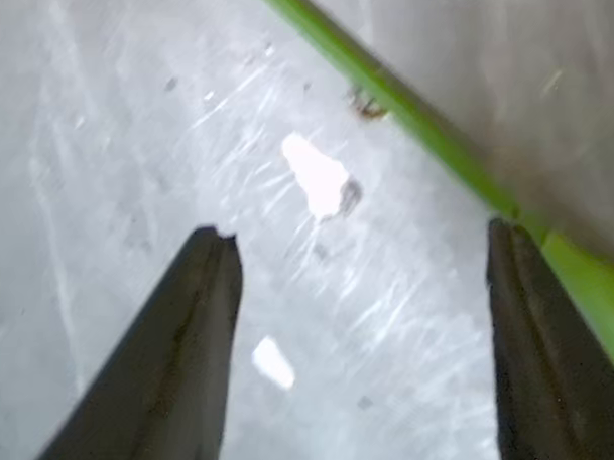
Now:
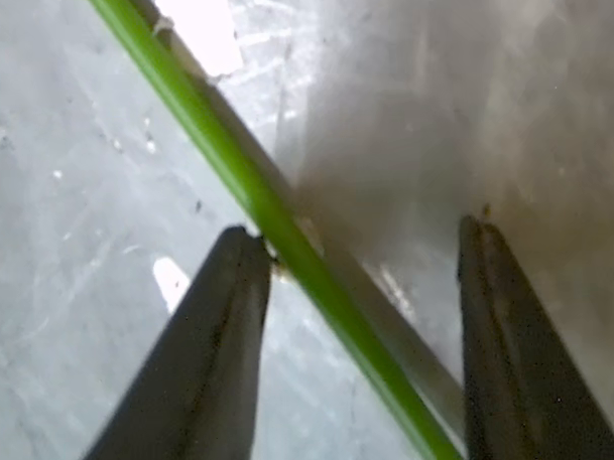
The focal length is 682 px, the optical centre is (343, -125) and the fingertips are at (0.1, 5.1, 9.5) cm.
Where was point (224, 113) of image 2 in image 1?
[316, 8]
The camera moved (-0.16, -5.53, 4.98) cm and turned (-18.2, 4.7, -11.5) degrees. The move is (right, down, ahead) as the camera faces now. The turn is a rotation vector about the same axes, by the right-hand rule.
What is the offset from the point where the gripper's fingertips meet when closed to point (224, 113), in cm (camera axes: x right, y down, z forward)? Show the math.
Match in image 1: (316, 8)
Lens distortion: small
With the camera's turn undone = (316, 8) rotated by (18.2, -4.7, 11.5) degrees = (256, -223)
Shift in y = -223 − 113 = -336 px
Pixels from centre = -223 − (-125) = -98 px
Depth = (focal length × move down − pixels from centre × move ahead) / shift = (682 × (-5.53) − (-98) × 4.98) / (-336) = (-3771.46 − (-488.04)) / (-336) = -3283.42 / (-336) = 9.8 cm
Right of the camera ≈ -1.7 cm
Down from the camera ≈ 3.2 cm
Offset = (right, down, depth) − fingertips = (-1.7, 3.2, 9.8) − (0.1, 5.1, 9.5) = (-1.8, -1.9, 0.3) cm
Between the fingers? maybe
